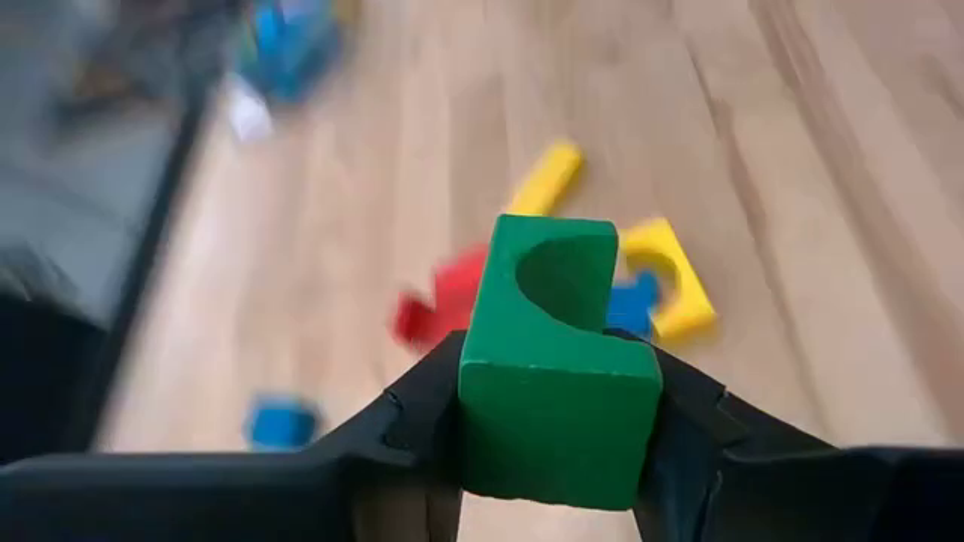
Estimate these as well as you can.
[request] How much distance separates the camera from the green block at <558, 362>?
[a] 7.3 centimeters
[b] 17.2 centimeters
[c] 4.8 centimeters
[d] 11.2 centimeters
[reply] [a] 7.3 centimeters
[request] Any idea how wide the green block at <558, 362> is?
[a] 6.0 centimeters
[b] 3.0 centimeters
[reply] [b] 3.0 centimeters
